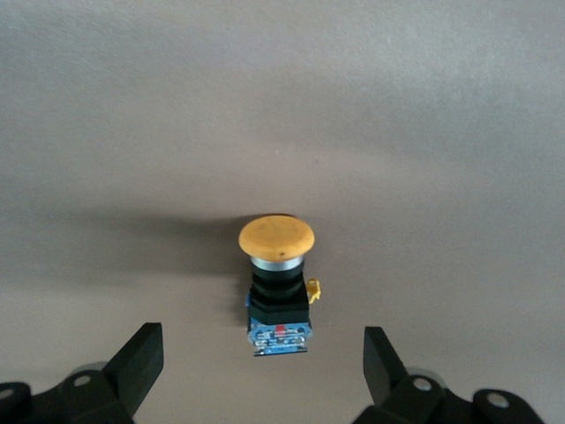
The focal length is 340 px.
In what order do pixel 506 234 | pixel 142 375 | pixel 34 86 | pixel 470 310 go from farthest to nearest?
pixel 470 310 > pixel 506 234 > pixel 34 86 > pixel 142 375

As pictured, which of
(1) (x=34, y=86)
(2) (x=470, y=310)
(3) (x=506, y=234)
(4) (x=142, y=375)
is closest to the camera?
(4) (x=142, y=375)

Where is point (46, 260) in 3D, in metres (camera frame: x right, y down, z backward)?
(-0.136, 0.025, -0.193)

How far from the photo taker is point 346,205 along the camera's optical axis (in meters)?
0.196

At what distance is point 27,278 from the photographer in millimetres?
197

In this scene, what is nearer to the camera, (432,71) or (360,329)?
(432,71)

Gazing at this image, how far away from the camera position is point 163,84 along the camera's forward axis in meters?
0.161

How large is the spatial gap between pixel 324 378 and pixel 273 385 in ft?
0.125

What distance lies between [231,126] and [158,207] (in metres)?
0.060

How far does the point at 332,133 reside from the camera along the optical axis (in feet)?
0.584

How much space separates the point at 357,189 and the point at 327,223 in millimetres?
26

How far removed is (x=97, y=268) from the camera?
0.198 meters

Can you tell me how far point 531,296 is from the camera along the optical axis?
0.235 metres

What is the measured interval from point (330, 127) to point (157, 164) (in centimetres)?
9.2

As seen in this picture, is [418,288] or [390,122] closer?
[390,122]

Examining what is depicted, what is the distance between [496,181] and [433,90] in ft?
0.225

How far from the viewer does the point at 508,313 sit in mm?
240

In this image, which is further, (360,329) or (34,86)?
(360,329)

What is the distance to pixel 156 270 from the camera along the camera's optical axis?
0.664 ft

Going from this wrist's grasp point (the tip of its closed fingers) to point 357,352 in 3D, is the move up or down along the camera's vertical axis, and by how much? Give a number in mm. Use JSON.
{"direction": "down", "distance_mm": 36}

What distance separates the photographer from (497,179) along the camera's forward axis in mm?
196

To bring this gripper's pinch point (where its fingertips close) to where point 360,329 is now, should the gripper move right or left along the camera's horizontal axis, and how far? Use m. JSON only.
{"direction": "right", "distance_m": 0.062}

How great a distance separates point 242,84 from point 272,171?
46 millimetres

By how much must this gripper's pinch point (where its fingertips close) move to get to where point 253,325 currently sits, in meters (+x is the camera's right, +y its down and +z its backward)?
(-0.007, -0.001, -0.027)

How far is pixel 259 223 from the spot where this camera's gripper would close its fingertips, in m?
0.061

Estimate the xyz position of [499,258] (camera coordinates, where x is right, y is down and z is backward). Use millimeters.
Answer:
(138, 27, -219)

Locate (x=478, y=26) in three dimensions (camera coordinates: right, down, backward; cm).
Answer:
(9.3, -9.1, -16.2)
